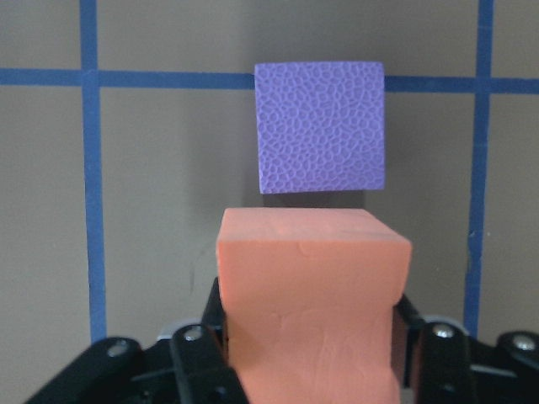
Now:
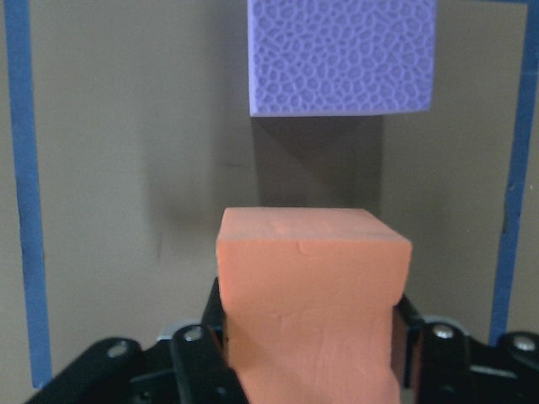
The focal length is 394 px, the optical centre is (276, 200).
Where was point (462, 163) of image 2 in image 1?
[430, 215]
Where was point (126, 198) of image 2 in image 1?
[168, 245]
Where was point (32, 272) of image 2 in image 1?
[96, 302]
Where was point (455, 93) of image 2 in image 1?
[421, 162]
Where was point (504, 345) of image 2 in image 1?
on the gripper
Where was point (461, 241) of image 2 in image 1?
[432, 278]
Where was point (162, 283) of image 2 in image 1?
[194, 311]
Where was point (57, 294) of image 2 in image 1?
[114, 319]
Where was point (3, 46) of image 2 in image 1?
[83, 136]
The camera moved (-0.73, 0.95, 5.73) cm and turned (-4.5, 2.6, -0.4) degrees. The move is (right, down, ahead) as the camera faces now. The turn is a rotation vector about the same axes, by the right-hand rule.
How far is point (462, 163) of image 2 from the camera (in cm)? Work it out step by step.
In image 1: (430, 215)
Lens distortion: small
With the camera's turn undone = (430, 215) rotated by (4.5, -2.6, 0.4) degrees = (410, 185)
Parallax in x = 410 - 462 = -52 px
Pixels from centre = 410 - 276 = 134 px
Depth = (focal length * move right - pixels from centre * move ahead) / parallax = (394 * (-0.73) - 134 * 5.73) / (-52) = (-287.62 - 767.82) / (-52) = -1055.44 / (-52) = 20.3 cm
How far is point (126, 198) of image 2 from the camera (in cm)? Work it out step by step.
In image 1: (168, 245)
Lens distortion: small
With the camera's turn undone = (168, 245) rotated by (4.5, -2.6, 0.4) degrees = (149, 213)
Parallax in x = 149 - 126 = 23 px
Pixels from centre = 149 - 276 = -127 px
Depth = (focal length * move right - pixels from centre * move ahead) / parallax = (394 * (-0.73) - (-127) * 5.73) / 23 = (-287.62 - (-727.71)) / 23 = 440.09 / 23 = 19.1 cm
